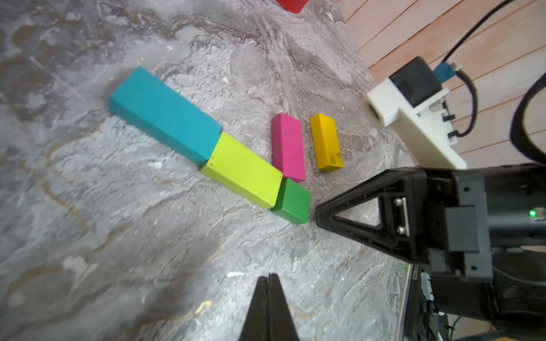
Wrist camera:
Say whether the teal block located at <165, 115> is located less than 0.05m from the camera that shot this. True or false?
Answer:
false
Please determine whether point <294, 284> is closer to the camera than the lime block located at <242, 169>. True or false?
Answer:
false
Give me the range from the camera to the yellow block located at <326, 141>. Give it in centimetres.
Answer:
Approximately 21.4cm.
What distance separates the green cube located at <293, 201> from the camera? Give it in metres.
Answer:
I'd estimate 0.161m.
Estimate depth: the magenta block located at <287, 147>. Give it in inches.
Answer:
6.9in.
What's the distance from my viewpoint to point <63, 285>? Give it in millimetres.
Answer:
About 85mm.
